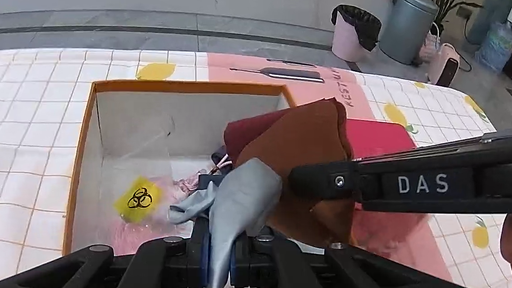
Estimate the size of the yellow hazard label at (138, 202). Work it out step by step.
Actual span: about 5.0 cm
Edge pixels: (123, 220), (156, 183)
Span in the image = sqrt((156 - 123)^2 + (220 - 183)^2) = 50 px
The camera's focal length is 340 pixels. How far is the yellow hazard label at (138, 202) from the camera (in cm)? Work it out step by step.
Distance = focal length * actual span / span in the image = 340 * 5.0 / 50 = 34.0 cm
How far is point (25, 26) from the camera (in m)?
1.413
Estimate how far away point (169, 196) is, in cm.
33.3
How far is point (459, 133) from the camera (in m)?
0.581
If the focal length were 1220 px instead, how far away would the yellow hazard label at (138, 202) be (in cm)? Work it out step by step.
Distance = focal length * actual span / span in the image = 1220 * 5.0 / 50 = 122.0 cm
